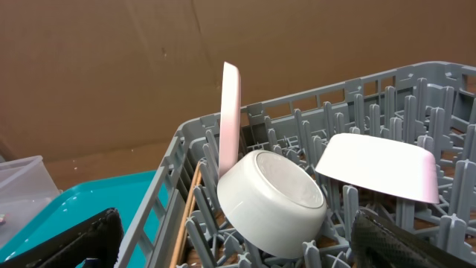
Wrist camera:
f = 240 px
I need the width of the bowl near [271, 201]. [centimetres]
10.3 centimetres
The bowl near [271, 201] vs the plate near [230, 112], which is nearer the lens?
The bowl
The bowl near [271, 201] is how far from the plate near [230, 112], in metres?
0.113 metres
